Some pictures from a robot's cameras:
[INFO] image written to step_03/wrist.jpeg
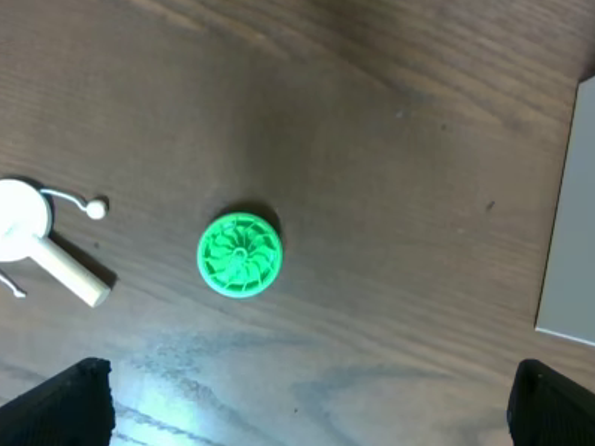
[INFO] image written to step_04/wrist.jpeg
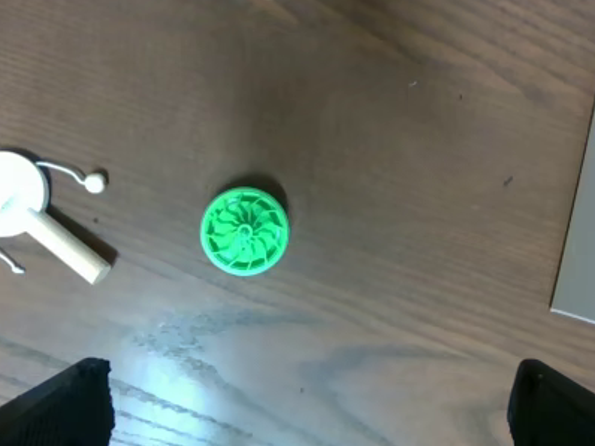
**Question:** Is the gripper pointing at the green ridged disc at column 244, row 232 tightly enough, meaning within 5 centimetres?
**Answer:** no

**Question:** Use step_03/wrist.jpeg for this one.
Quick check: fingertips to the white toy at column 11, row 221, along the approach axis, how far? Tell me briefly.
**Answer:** About 19.4 centimetres, forward only.

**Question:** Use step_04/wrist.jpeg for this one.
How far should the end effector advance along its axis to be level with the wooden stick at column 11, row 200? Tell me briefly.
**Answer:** Close to 18.9 centimetres.

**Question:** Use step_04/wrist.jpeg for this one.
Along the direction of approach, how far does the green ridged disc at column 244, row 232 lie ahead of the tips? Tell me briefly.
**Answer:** Something like 18.0 centimetres.

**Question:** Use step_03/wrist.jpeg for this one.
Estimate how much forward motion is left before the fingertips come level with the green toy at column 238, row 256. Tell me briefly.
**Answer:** 18.5 centimetres from the fingertips.

